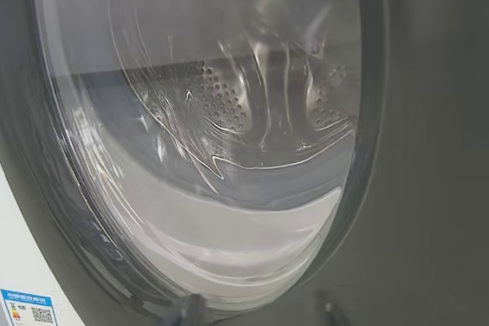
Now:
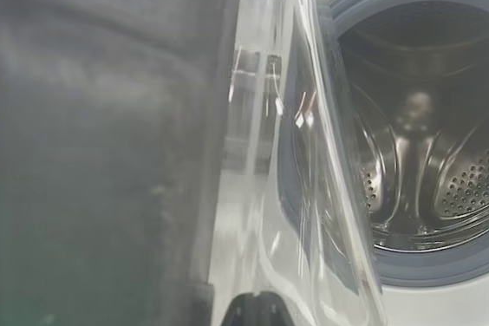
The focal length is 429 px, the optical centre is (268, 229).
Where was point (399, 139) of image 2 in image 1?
[256, 47]
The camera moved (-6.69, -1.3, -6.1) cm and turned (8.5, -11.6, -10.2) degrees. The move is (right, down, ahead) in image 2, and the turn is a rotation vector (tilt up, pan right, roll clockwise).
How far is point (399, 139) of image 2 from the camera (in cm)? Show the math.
Match in image 1: (256, 47)
Lens distortion: small
Corrected for the turn = (256, 47) rotated by (-8.5, 11.6, 10.2) degrees = (368, 123)
Shift in x = 368 - 399 = -31 px
Pixels from centre = 368 - 268 = 100 px
Depth = (focal length * move right - pixels from centre * move ahead) / shift = (429 * (-6.69) - 100 * (-6.1)) / (-31) = (-2870.01 - (-610)) / (-31) = -2260.01 / (-31) = 72.9 cm
